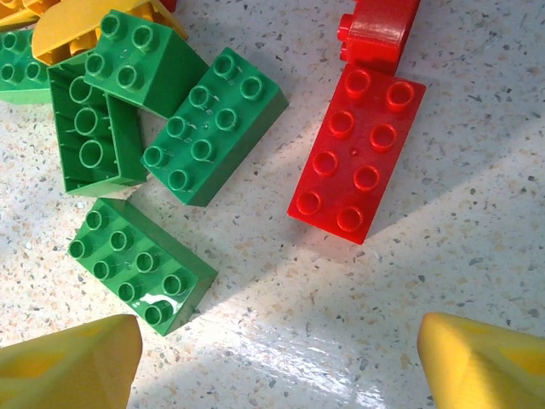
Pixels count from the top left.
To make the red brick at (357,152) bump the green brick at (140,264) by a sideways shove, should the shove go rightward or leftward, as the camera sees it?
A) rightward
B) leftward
B
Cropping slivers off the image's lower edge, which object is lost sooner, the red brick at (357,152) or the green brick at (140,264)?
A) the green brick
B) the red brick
A
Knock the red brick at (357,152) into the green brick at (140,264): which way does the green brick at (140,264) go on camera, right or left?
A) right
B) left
B
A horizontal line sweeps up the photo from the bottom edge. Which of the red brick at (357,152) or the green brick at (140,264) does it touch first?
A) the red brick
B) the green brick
B
